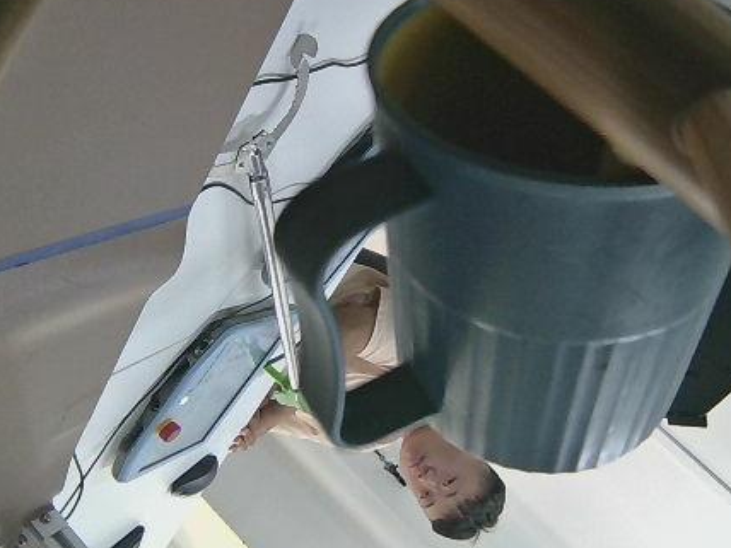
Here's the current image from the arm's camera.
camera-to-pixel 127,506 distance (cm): 136
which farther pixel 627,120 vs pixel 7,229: pixel 7,229
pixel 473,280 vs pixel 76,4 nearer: pixel 473,280
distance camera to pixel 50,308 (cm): 50
